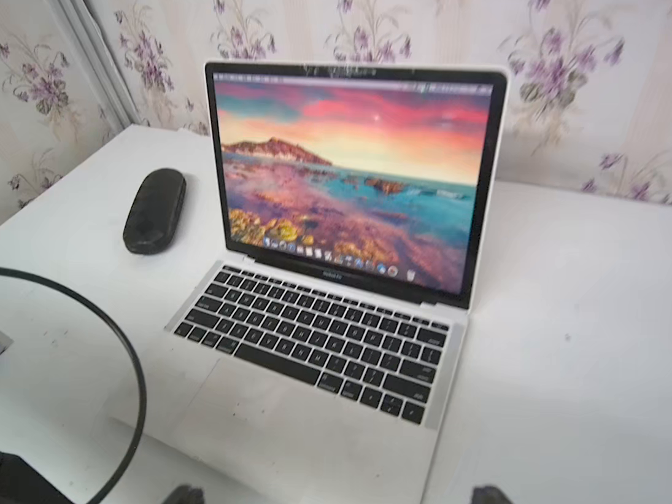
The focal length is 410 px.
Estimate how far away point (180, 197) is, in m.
0.601
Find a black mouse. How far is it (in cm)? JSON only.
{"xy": [150, 226], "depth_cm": 54.8}
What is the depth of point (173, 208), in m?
0.571
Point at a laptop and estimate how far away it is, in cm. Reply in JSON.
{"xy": [301, 362], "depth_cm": 40.5}
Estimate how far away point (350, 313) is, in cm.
43.4
